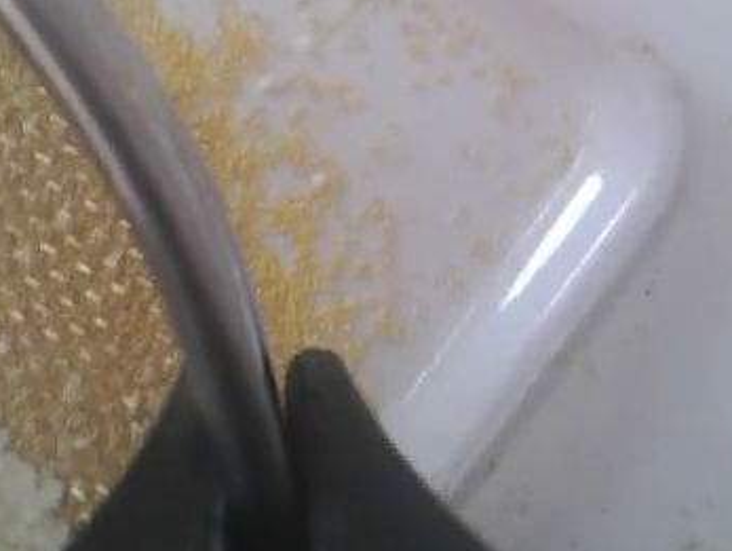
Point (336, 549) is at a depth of 8.0 cm.
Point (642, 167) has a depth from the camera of 21.5 cm.
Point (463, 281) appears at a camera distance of 21.7 cm.
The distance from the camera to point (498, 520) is 23.1 cm.
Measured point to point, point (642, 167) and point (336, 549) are 15.2 cm apart.
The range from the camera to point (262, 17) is 20.4 cm.
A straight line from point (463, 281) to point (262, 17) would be 6.7 cm long.
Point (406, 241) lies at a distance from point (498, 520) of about 6.3 cm.
